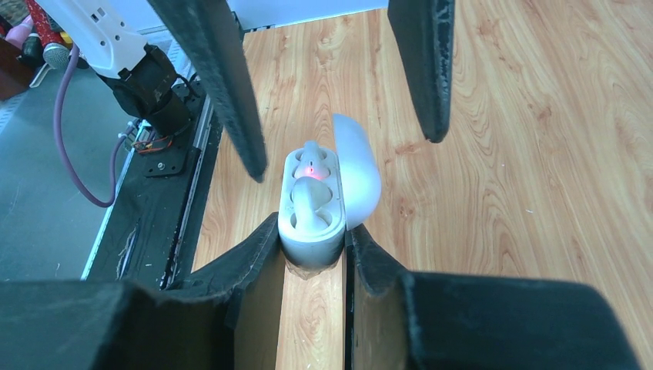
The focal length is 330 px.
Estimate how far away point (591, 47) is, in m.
0.461
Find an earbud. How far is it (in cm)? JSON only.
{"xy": [311, 193], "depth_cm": 11.7}
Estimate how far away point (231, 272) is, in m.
0.083
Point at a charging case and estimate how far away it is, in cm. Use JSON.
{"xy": [352, 180], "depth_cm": 10.9}
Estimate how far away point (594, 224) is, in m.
0.347
